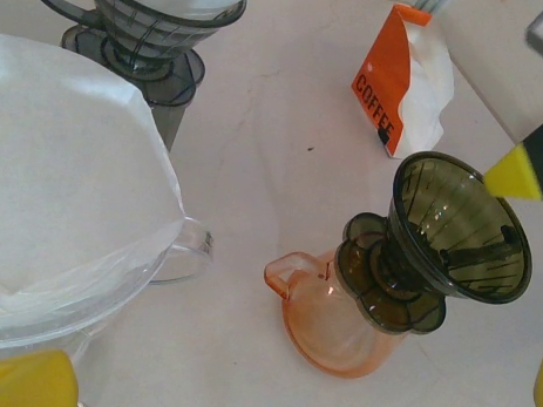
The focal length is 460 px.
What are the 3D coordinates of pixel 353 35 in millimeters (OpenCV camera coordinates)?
(127, -260, 706)

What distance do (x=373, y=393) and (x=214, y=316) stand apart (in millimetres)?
145

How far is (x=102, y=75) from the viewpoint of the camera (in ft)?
0.56

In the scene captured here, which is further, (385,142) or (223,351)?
(385,142)

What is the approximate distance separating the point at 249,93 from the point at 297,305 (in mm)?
262

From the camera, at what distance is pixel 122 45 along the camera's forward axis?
0.29 metres

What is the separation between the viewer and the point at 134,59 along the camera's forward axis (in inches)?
11.80

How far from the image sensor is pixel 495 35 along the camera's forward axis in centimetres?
81.1

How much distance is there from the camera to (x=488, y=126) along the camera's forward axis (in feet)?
2.42

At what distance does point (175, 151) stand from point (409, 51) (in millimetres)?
281

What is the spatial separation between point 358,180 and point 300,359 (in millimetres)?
228

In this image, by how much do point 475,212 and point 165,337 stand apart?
0.762 ft

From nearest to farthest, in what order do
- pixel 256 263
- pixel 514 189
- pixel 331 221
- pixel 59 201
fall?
pixel 59 201, pixel 514 189, pixel 256 263, pixel 331 221

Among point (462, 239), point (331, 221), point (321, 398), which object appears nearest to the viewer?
point (462, 239)

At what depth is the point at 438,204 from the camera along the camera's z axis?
32.2cm

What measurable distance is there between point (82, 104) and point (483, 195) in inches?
10.05

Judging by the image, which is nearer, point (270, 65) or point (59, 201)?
point (59, 201)

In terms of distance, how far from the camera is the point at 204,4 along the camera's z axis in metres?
0.26

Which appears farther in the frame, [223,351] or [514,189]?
[223,351]

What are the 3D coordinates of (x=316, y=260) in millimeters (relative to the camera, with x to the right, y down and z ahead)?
(32, 40, 324)

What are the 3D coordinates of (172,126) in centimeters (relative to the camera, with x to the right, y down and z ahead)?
(-7.3, -5.8, 34.8)

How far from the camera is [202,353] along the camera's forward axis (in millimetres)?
330

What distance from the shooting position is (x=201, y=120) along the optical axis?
0.46m
